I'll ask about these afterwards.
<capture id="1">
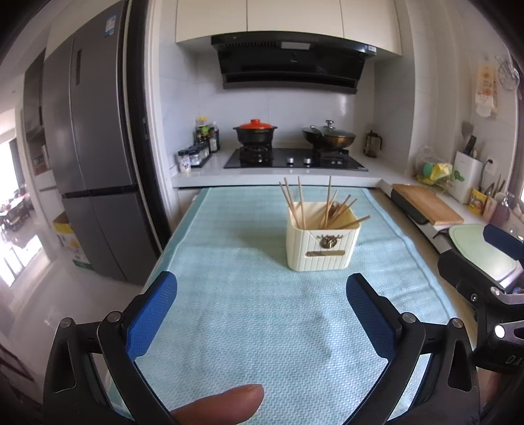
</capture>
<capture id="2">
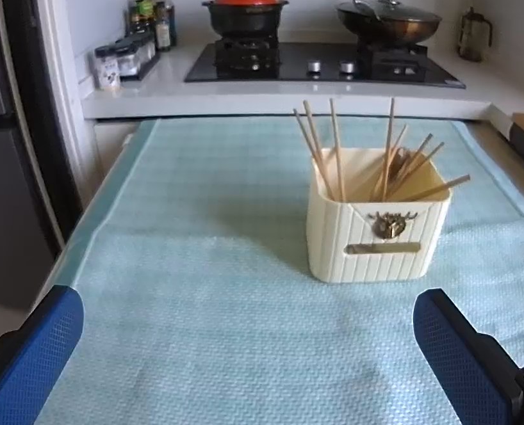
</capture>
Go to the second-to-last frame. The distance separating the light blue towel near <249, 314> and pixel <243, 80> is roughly 1262 mm.
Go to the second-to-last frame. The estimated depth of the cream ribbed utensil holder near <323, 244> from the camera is 429 mm.
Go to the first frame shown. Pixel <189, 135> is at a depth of 1123 mm.
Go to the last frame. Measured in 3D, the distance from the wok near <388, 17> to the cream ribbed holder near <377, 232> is 737 mm.
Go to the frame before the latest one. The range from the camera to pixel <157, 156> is 782 mm.
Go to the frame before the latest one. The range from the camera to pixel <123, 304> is 1110 mm.
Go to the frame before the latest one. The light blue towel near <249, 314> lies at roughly 380 mm from the camera.
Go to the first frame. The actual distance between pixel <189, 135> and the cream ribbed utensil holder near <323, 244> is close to 1061 mm.
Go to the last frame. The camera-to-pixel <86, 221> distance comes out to 594 mm.
